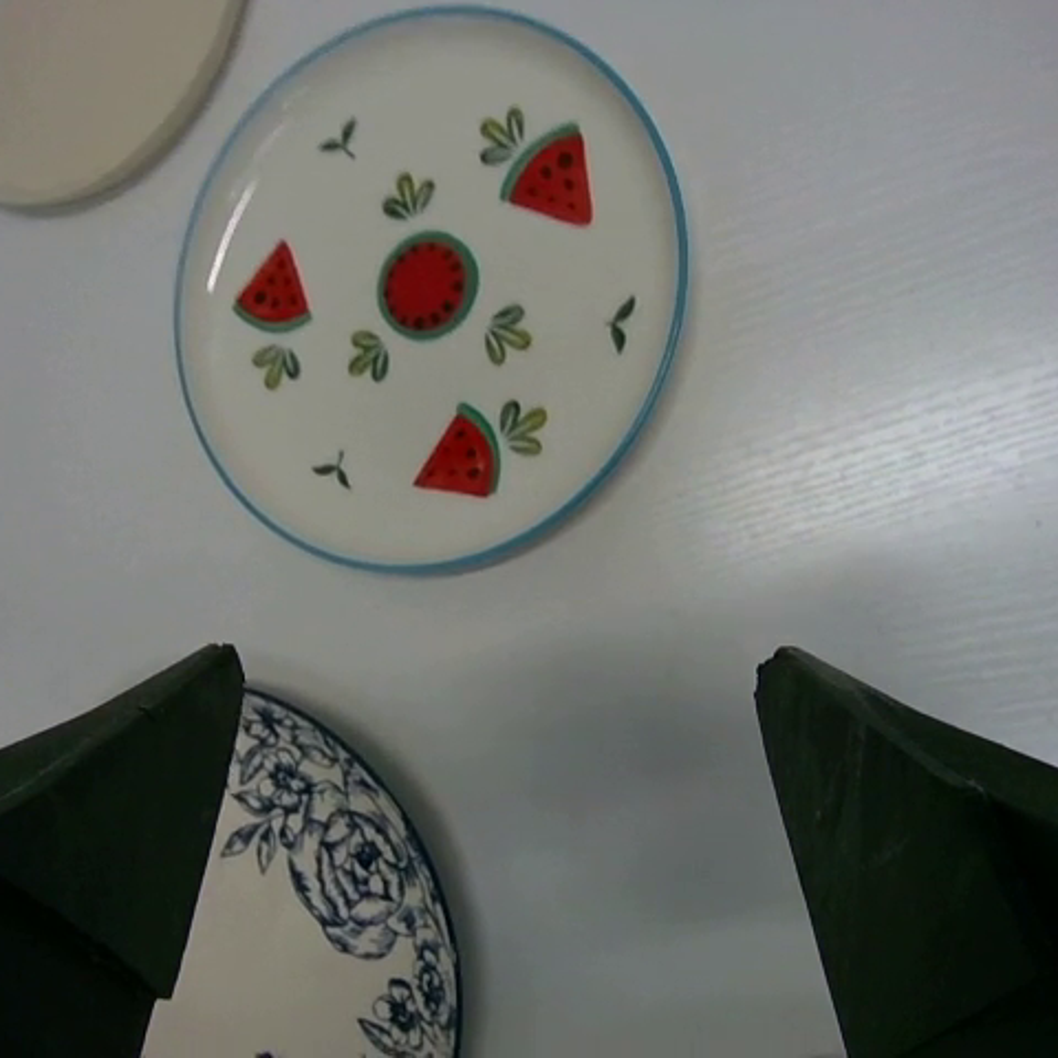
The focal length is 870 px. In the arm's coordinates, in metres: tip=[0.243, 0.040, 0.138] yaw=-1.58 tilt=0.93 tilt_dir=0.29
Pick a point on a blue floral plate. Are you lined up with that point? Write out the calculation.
Blue floral plate: pixel (322, 871)
Where the gripper would land if lowered straight down: (669, 608)
Error right in the image ≈ -0.134 m
Error up in the image ≈ -0.103 m
Image right, in the arm's axes = (cos(yaw), sin(yaw)) = (cos(-1.58), sin(-1.58)) = (-0.009, -1.000)
Image up, in the arm's axes = (-sin(yaw), cos(yaw)) = (1.000, -0.009)
Move = error right × image right + error up × image up = -0.134 × (-0.009, -1.000) + (-0.103) × (1.000, -0.009) = (-0.102, 0.135) m
Goal = tip + move = (0.243, 0.040) + (-0.102, 0.135) = (0.141, 0.175) m
Length of the move = √((-0.102)² + 0.135²) = 0.169 m
Lined up (within 0.02 m)? 0.169 ≥ 0.02, so no
